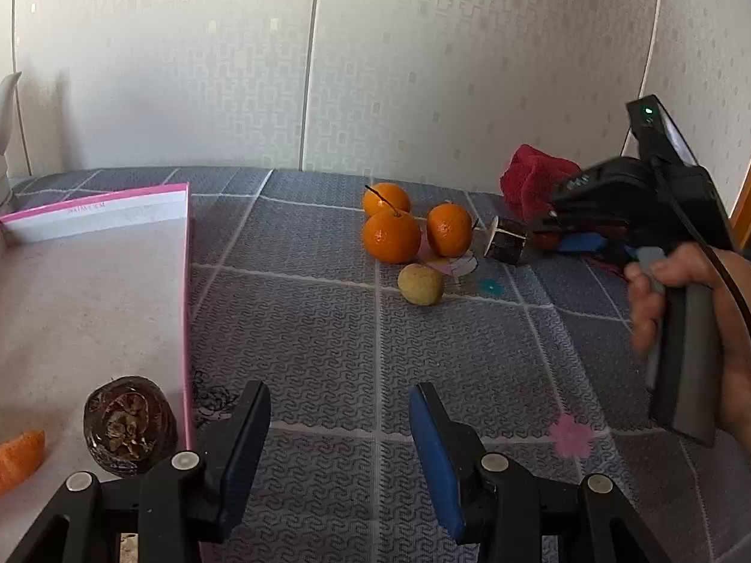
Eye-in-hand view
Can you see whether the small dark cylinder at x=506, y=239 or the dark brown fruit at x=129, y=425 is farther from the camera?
small dark cylinder
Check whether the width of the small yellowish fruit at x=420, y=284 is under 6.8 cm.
Yes.
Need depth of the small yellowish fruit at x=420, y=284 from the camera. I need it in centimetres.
21.5
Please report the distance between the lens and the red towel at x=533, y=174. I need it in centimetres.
28.5
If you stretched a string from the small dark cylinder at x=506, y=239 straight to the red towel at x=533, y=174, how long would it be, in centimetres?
8.5
